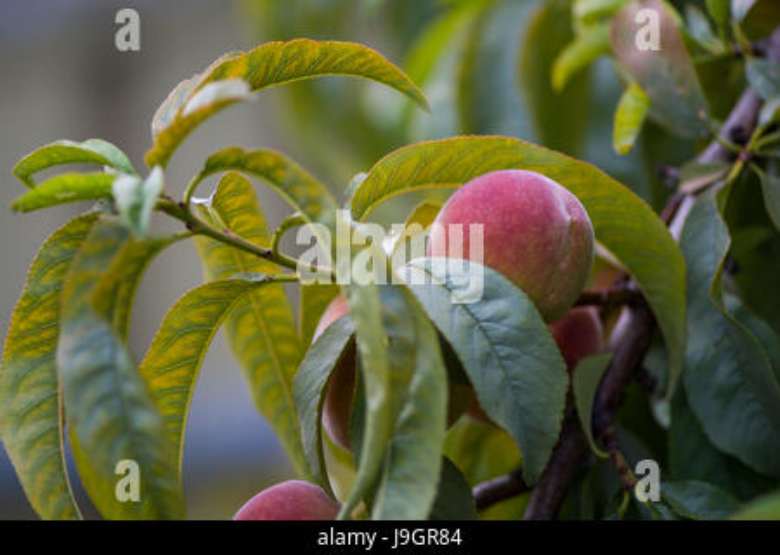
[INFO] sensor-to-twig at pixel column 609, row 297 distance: 550mm
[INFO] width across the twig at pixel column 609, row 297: 7mm
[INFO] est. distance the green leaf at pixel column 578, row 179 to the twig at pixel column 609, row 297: 74mm
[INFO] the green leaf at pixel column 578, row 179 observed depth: 493mm
